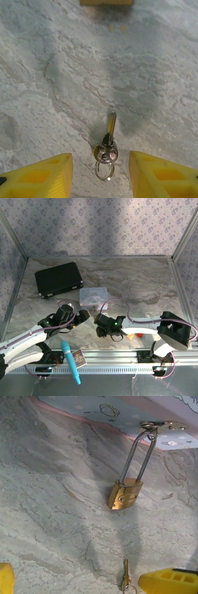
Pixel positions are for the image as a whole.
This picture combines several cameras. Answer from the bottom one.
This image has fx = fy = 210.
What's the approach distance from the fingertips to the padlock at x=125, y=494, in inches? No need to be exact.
~4 inches

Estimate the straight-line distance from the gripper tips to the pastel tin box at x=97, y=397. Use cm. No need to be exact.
~9 centimeters

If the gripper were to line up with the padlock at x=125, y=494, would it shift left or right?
right

